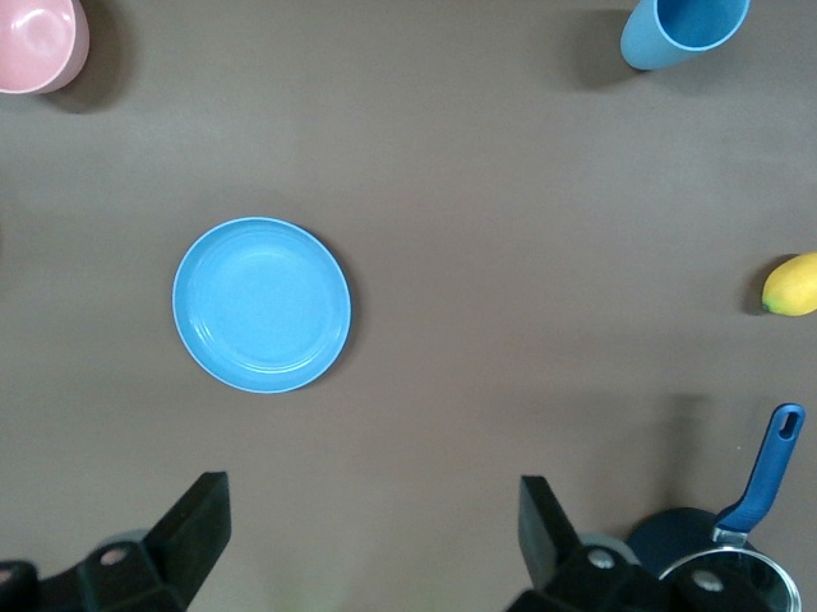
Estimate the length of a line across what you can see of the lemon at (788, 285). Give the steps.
True span ≈ 6.0 cm
Endpoints: (788, 259), (788, 315)
Span in pixels = 315 - 259 = 56 px
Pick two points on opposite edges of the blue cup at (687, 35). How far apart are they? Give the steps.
True span ≈ 10.0 cm
Endpoints: (621, 35), (732, 35)
Span in pixels = 732 - 621 = 111 px
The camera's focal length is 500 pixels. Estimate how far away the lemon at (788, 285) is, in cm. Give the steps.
Depth = focal length × true span / span in pixels = 500 × 6.0 / 56 = 53.6 cm
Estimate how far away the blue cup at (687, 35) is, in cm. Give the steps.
Depth = focal length × true span / span in pixels = 500 × 10.0 / 111 = 45.0 cm
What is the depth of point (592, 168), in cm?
53.1
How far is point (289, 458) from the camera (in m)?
0.604
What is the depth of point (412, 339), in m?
0.572
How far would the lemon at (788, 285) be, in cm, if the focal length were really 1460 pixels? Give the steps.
Depth = focal length × true span / span in pixels = 1460 × 6.0 / 56 = 156.4 cm
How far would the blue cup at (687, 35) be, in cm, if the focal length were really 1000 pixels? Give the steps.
Depth = focal length × true span / span in pixels = 1000 × 10.0 / 111 = 90.1 cm
